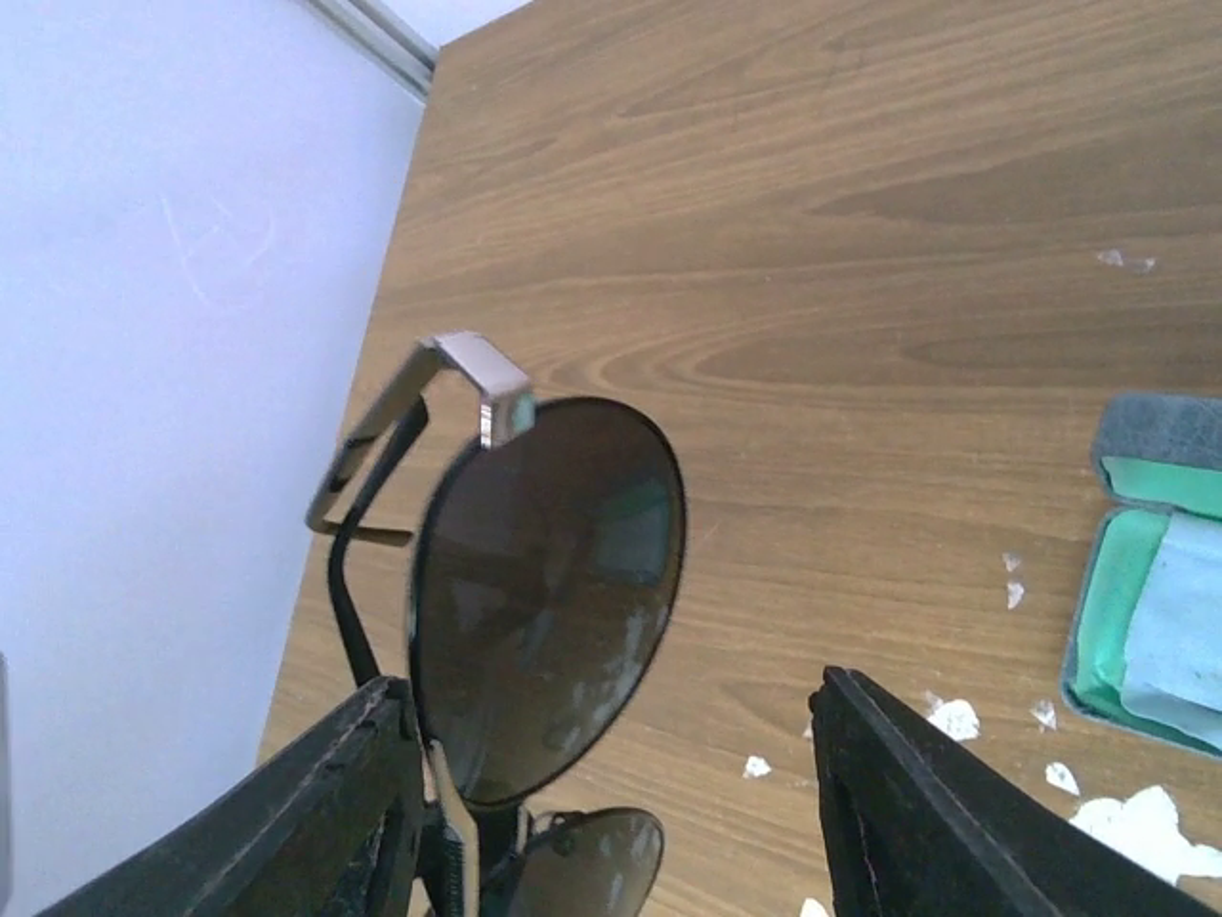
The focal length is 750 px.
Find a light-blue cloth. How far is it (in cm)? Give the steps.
Position in the image: (1173, 648)
Opposite edges: (1171, 520), (1171, 725)
Apparent size = 725 - 520 = 205 px
Real size ≈ 5.8 cm
Depth = focal length × real size / apparent size = 750 × 5.8 / 205 = 21.2 cm
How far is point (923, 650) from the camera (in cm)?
26.6
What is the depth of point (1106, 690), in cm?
22.4
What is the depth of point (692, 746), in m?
0.309
